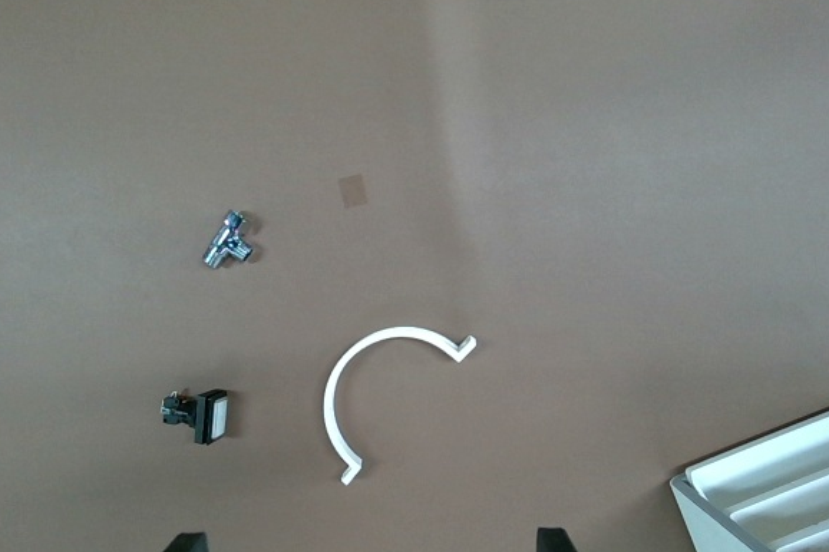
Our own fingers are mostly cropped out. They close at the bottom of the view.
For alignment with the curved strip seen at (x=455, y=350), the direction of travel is right.
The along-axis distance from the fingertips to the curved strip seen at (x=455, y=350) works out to 40 cm.
